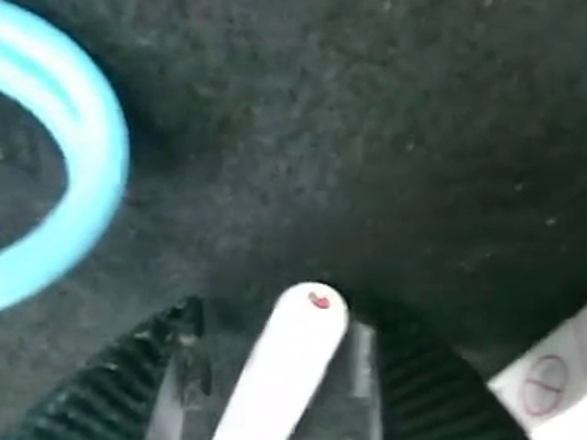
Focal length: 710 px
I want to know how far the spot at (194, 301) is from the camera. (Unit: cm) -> 11.9 centimeters.
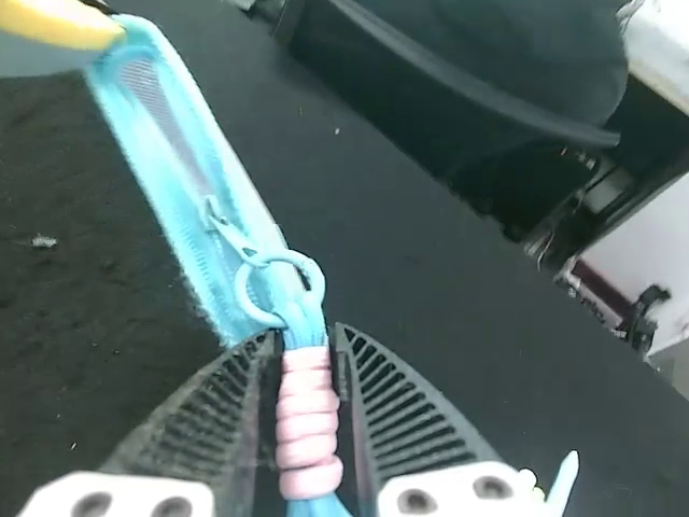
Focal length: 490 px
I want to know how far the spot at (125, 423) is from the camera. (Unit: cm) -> 26.0 centimeters.
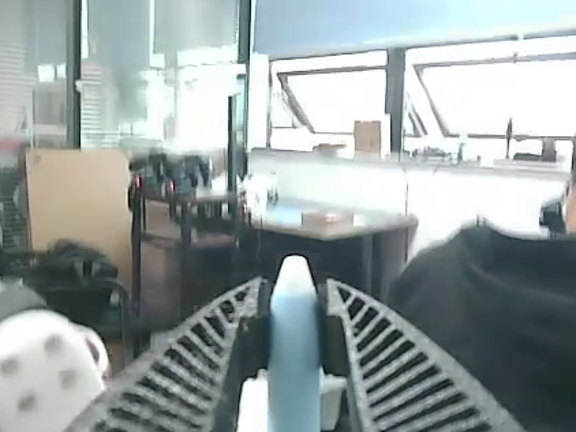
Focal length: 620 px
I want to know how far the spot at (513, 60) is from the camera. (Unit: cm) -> 264.7 centimeters.
